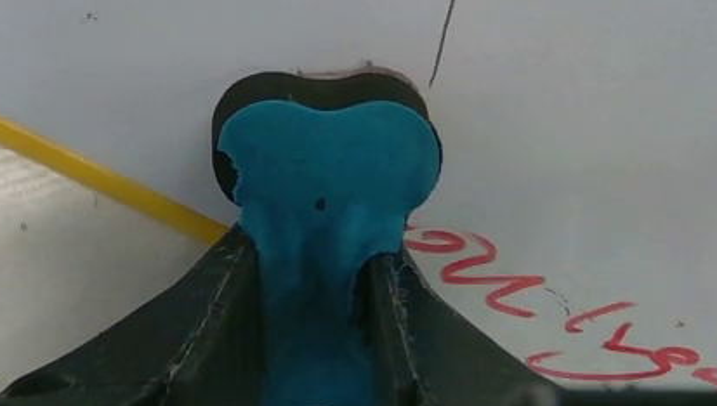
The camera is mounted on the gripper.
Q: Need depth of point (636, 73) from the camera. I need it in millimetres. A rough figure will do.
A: 208
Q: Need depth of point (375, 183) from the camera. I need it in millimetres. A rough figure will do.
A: 125
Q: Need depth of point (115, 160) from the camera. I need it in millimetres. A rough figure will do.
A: 156
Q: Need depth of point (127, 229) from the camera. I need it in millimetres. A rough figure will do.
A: 157
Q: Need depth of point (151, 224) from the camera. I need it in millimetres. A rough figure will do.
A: 158
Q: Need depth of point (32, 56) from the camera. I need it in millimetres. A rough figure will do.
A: 150
